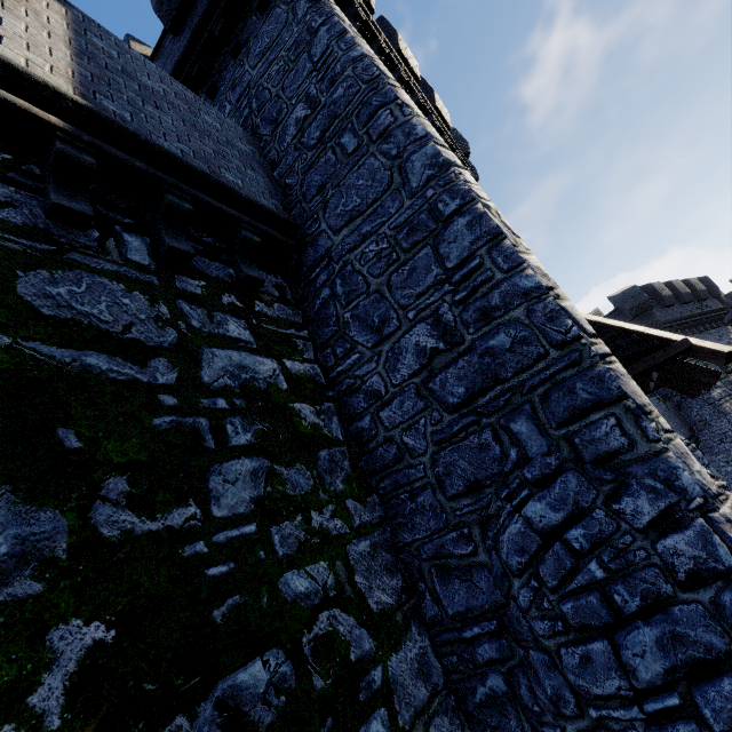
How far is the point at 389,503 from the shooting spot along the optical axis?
175 inches

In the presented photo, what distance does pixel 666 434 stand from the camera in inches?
125

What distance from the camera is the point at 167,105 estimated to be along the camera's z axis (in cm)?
516

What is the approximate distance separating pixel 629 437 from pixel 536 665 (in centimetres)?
215

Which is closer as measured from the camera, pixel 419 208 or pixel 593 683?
pixel 593 683

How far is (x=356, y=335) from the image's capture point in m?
5.07

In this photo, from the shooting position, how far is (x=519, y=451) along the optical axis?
3631 millimetres

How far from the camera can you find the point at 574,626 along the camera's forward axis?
2.94 m

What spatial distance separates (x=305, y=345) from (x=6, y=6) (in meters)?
4.70

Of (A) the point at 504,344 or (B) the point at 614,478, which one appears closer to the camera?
(B) the point at 614,478

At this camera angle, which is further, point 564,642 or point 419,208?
point 419,208

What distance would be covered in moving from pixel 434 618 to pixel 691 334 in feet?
96.8

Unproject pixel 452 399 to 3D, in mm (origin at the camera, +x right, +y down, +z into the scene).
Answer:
(971, 380, 4117)

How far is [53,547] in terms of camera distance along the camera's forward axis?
214 centimetres

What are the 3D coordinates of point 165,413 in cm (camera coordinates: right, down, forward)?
(-171, 40, 311)

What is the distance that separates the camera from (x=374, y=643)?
3359 mm

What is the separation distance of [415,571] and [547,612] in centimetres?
142

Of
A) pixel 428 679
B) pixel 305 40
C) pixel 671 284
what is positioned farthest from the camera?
pixel 671 284

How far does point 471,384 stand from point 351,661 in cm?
278

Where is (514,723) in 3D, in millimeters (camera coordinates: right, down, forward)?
(1367, 3300, 3379)

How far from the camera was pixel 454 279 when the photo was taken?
14.0 ft

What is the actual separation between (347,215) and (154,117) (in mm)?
2731

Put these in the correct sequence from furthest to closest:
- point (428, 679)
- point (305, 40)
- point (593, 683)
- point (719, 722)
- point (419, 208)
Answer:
point (305, 40) → point (419, 208) → point (428, 679) → point (593, 683) → point (719, 722)
